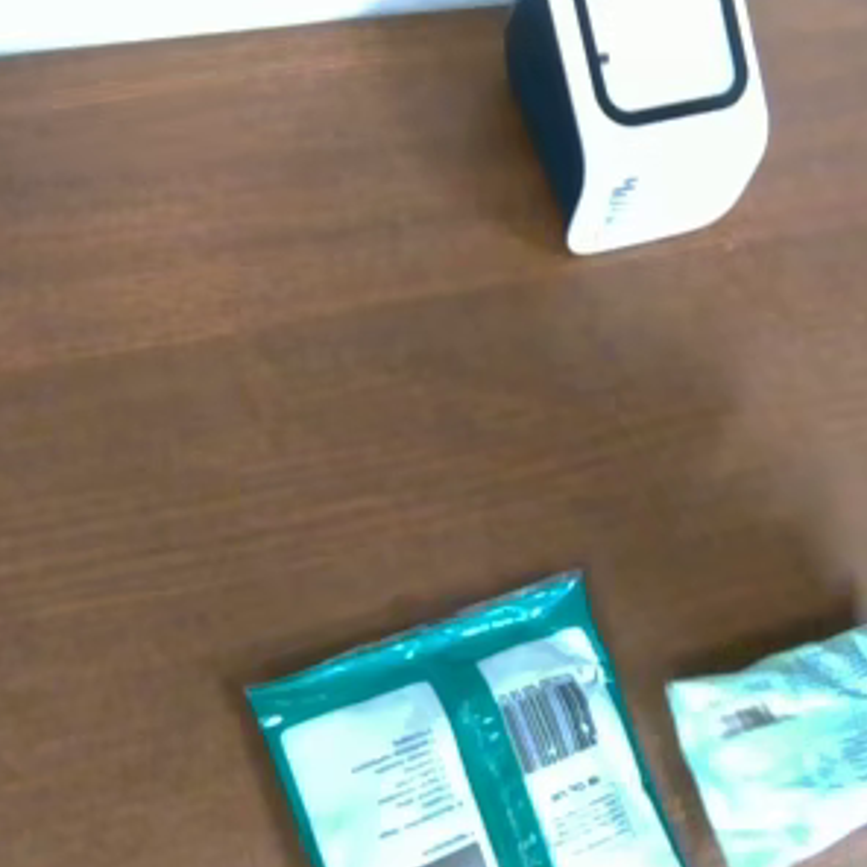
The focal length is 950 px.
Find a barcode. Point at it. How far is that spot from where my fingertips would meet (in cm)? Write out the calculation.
Where the fingertips would meet: pixel (421, 851), depth ≈ 9.5 cm
Barcode: pixel (549, 707), depth ≈ 36.9 cm
Ahead = object depth - fingertip depth = 36.9 - 9.5 = 27.4 cm
Right of the fingertips ≈ 4.7 cm
Down from the fingertips ≈ 4.1 cm
Straight-line distance = √(ahead² + right² + down²) = √(27.4² + 4.7² + 4.1²) = 28.1 cm
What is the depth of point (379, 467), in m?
0.400
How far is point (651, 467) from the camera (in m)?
0.423
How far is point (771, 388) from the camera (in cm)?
44.6
